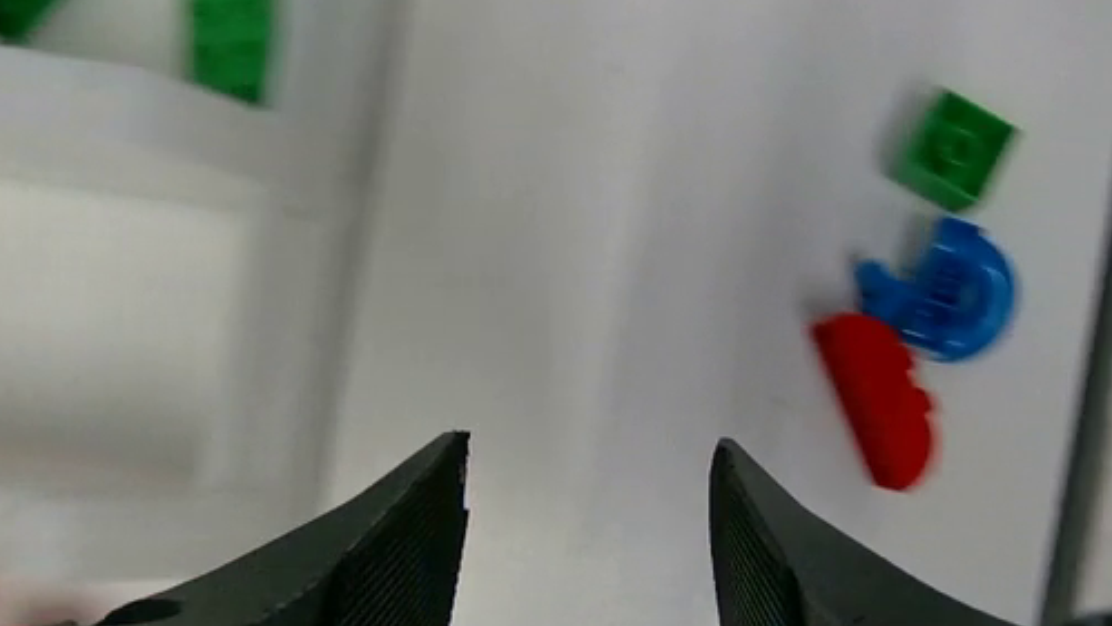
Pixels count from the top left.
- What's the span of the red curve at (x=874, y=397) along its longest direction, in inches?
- about 2.4 inches
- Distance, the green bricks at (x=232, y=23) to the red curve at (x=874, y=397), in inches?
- about 10.3 inches
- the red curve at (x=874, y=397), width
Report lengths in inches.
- about 1.1 inches
